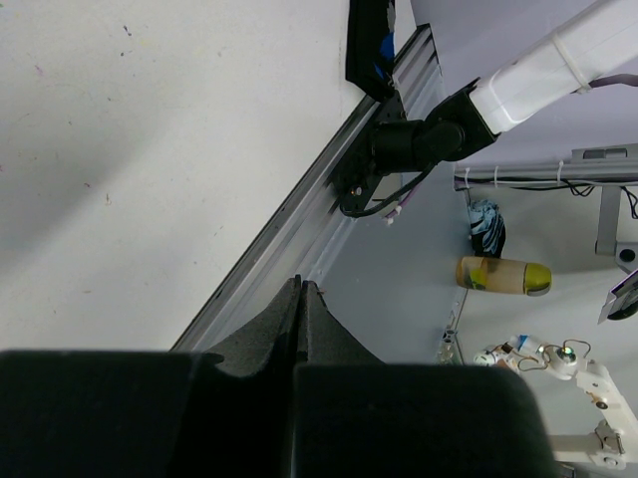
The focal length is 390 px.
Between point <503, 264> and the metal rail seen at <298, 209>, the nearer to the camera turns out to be the metal rail seen at <298, 209>.
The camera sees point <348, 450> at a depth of 2.9 centimetres.
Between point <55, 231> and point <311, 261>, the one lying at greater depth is point <311, 261>.
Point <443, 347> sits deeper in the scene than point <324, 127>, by 37.4 centimetres.
